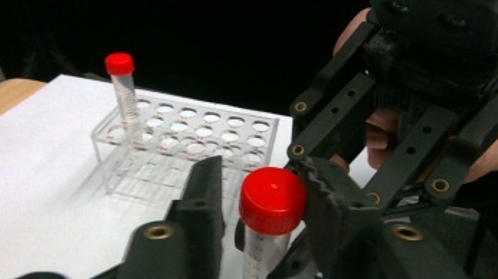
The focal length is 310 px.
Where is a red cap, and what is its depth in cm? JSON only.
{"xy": [274, 196], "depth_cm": 9.7}
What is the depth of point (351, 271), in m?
0.074
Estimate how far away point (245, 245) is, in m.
0.119
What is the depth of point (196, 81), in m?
1.001
